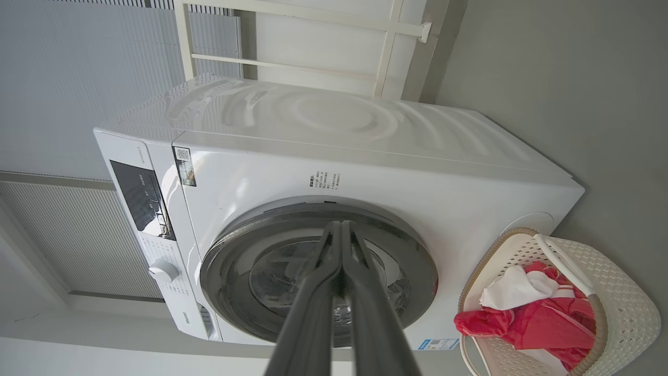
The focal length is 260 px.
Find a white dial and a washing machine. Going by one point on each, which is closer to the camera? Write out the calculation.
White dial: at (163, 271), depth ≈ 53.4 cm
Washing machine: at (365, 157), depth ≈ 42.4 cm
Compare the depths: 42.4 < 53.4
Answer: washing machine
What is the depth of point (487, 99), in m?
0.818
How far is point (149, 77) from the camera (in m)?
1.063
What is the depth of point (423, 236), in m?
0.468
